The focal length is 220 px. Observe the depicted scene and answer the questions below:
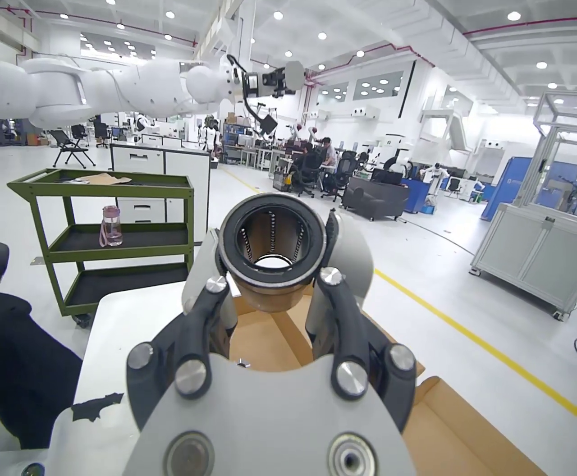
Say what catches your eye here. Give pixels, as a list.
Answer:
- bearing [271, 295]

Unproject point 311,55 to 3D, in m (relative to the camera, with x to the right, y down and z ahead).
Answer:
(0.814, -4.732, 5.631)

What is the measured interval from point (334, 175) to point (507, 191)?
10.780ft

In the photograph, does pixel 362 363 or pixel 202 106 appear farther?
pixel 202 106

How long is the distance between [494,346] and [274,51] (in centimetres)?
737.5

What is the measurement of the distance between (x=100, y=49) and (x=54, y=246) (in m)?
7.616

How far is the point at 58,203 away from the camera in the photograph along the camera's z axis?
2464 mm

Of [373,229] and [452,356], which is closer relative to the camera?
[452,356]

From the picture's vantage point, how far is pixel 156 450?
4.3cm

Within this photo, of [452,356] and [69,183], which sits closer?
[69,183]

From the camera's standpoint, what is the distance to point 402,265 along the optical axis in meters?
2.158

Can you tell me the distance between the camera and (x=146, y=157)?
159.4 centimetres

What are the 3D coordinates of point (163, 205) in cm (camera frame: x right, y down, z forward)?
(-103.0, -21.3, 186.7)

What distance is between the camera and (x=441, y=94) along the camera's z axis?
4924 mm

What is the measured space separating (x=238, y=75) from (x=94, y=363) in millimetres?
696

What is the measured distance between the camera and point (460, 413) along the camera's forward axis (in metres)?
0.368

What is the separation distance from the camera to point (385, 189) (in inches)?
126.63

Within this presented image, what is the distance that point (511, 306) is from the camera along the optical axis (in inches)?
67.28
